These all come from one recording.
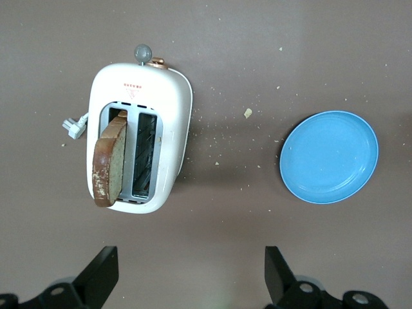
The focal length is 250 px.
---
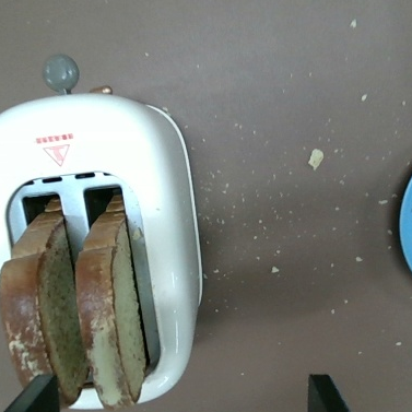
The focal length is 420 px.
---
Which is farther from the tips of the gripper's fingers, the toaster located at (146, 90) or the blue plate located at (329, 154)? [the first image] the blue plate
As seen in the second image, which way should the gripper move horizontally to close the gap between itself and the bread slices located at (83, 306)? left
